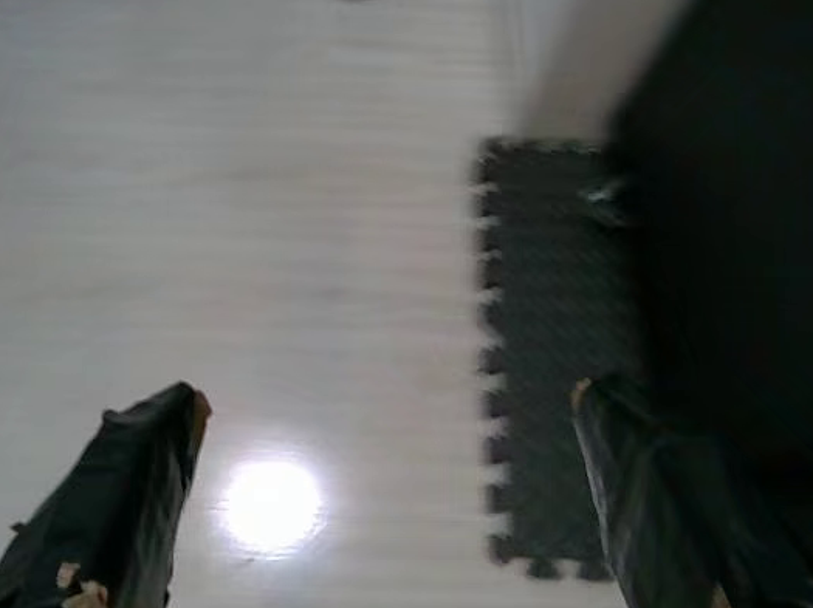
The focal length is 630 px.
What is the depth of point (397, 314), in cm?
77.2
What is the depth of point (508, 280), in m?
0.767
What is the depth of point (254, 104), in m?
0.919
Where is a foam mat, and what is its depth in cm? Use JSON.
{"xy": [552, 355], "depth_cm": 72.6}
